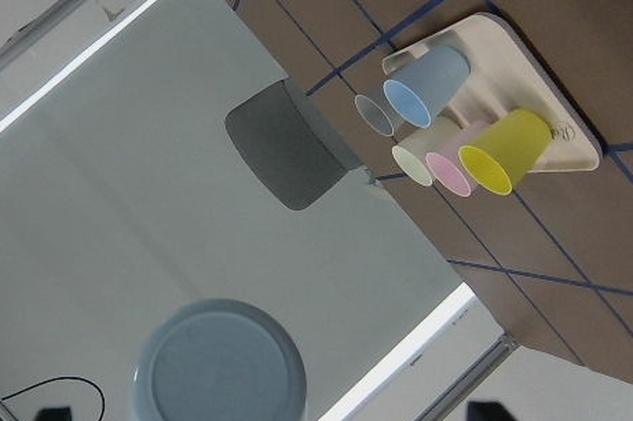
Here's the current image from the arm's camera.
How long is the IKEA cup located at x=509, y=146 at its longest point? approx. 102mm
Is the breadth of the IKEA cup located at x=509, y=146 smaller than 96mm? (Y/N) Y
